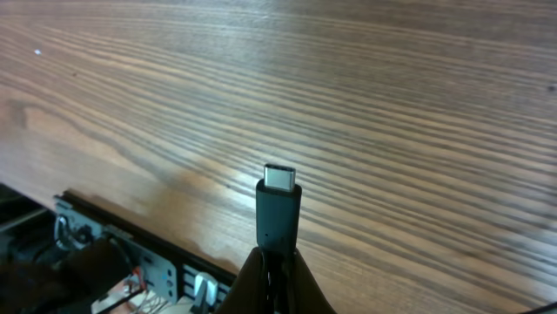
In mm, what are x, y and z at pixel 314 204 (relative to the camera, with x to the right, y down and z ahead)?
(34, 42, 247)

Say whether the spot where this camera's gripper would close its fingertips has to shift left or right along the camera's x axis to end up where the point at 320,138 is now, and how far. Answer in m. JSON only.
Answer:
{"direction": "right", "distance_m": 0.036}

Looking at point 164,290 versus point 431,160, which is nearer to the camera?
point 431,160

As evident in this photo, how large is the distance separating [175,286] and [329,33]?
1.012 ft

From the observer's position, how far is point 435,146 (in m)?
0.192

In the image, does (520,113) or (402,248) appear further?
(402,248)

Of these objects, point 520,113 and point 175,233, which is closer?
point 520,113

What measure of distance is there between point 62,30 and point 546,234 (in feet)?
1.555

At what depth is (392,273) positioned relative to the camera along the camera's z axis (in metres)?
0.238

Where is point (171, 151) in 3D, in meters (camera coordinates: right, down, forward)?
(-0.111, -0.005, 0.301)

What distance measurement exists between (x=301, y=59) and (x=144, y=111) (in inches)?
7.20

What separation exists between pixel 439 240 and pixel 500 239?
0.124 feet

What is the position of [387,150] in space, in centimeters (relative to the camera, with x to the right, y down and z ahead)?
(8.2, -0.4, 20.7)

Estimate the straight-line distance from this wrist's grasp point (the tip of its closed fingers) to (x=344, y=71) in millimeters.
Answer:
151

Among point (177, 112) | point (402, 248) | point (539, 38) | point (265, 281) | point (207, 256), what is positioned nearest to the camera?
point (265, 281)

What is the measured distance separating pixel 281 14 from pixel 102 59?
21.2 centimetres

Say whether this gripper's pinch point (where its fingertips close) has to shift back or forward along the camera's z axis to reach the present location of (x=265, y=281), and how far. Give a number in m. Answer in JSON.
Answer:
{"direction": "back", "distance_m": 0.020}

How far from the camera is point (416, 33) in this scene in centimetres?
17.6

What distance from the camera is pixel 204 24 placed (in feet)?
0.773

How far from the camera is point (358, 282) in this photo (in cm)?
25.5

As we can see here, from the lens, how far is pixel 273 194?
0.081m

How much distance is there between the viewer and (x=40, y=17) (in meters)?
0.321

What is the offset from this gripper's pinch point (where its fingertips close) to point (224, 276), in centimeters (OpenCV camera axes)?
(-5.8, 10.2, 22.4)

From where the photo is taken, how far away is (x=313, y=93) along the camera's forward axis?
216 millimetres

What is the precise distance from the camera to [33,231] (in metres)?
1.914

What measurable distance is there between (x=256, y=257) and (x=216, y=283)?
260mm

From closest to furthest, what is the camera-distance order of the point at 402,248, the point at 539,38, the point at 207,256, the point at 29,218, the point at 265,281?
the point at 265,281 → the point at 539,38 → the point at 402,248 → the point at 207,256 → the point at 29,218
